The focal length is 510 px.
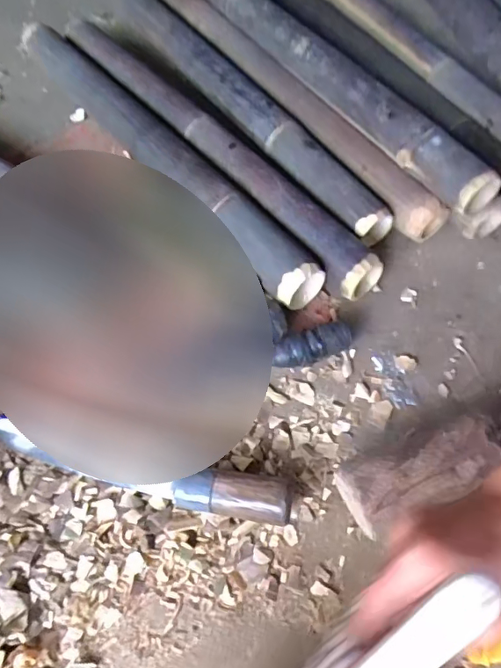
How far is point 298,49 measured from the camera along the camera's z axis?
68.7cm

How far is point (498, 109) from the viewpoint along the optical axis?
2.081 feet

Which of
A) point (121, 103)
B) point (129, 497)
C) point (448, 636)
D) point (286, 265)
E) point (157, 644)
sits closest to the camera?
point (448, 636)

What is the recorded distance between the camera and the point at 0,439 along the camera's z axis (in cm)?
52.9

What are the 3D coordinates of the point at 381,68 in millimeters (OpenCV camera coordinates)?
(176, -355, 677)

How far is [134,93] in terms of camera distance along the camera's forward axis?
73.5 cm

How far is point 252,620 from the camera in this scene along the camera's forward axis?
0.451m

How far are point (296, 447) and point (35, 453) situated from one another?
0.270 m

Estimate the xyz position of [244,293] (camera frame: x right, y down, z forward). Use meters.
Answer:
(-0.006, -0.046, 0.568)

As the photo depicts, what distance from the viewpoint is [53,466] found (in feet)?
1.669

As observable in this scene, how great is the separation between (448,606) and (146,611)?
0.300 meters

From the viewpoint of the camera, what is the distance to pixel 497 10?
2.319 ft

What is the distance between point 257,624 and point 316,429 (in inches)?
7.33

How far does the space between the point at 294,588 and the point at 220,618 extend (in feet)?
0.233

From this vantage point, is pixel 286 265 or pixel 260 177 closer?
pixel 286 265

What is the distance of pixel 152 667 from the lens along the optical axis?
0.437 m

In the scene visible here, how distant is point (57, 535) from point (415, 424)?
14.59 inches

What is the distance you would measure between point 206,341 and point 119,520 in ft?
0.676

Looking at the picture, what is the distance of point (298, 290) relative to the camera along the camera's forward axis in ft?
1.812

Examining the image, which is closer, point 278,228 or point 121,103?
point 278,228

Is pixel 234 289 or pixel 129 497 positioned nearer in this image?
pixel 129 497

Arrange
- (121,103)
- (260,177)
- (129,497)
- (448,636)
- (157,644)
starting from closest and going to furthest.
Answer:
(448,636), (157,644), (129,497), (260,177), (121,103)

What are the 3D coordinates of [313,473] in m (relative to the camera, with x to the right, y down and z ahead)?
(0.063, 0.139, 0.506)
